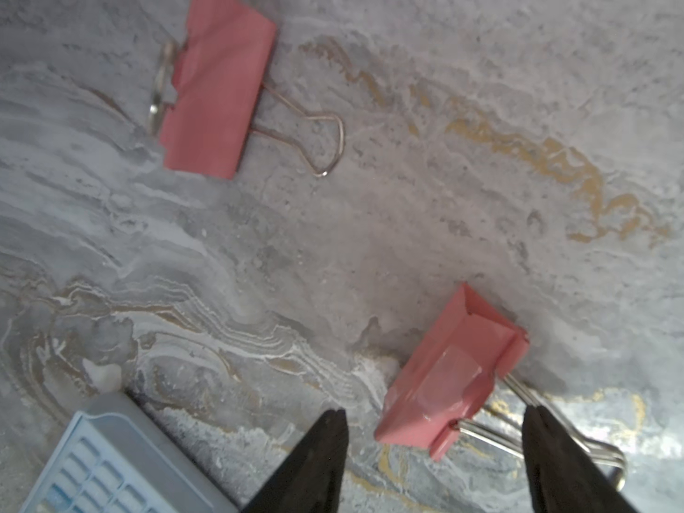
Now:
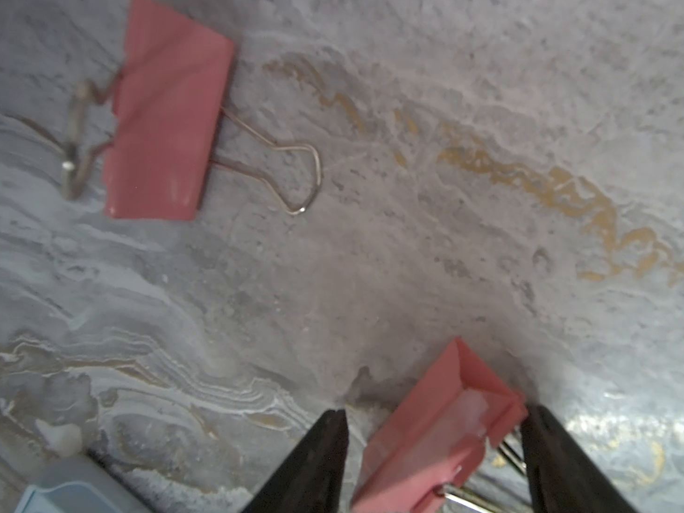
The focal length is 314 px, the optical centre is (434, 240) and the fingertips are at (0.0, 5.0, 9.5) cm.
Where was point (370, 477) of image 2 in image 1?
[388, 414]
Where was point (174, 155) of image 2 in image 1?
[221, 119]
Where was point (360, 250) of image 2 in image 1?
[375, 210]
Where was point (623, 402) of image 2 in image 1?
[607, 356]
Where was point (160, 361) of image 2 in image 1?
[195, 307]
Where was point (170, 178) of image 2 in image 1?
[217, 139]
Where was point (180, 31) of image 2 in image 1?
[234, 11]
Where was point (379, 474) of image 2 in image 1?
[397, 412]
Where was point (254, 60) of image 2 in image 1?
[291, 42]
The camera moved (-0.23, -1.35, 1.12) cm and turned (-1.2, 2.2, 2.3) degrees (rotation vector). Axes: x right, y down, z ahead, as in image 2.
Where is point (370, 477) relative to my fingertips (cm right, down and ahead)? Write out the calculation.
Same point in image 1: (388, 414)
Lens distortion: small
Without the rotation = (388, 414) rotated by (1.2, -2.2, -2.3) degrees = (383, 408)
Disparity in y = 408 − 477 = -69 px
Pixels from centre = 408 − 240 = 168 px
Depth = (focal length × move down − pixels from centre × move ahead) / disparity = (314 × (-1.35) − 168 × 1.12) / (-69) = (-423.9 − 188.16) / (-69) = -612.06 / (-69) = 8.9 cm
Right of the camera ≈ -1.8 cm
Down from the camera ≈ 6.3 cm
Offset = (right, down, depth) − fingertips = (-1.8, 6.3, 8.9) − (0.0, 5.0, 9.5) = (-1.8, 1.3, -0.6) cm
Would closing now pinch that exact spot? yes
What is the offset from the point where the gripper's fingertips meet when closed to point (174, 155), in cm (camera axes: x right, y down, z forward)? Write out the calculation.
Same point in image 1: (221, 119)
Lens distortion: small, but non-square pixels can throw off triangulation
Estimated depth ≈ 8.5 cm
Right of the camera = (x − centre x) × depth / focal length = (174 − 434) × 8.5 / 314 = -7.0 cm
Down from the camera = (y − centre y) × depth / focal length = (155 − 240) × 8.5 / 314 = -2.3 cm
Offset = (right, down, depth) − fingertips = (-7.0, -2.3, 8.5) − (0.0, 5.0, 9.5) = (-7.0, -7.3, -1.0) cm
Would closing now pinch that exact spot? no
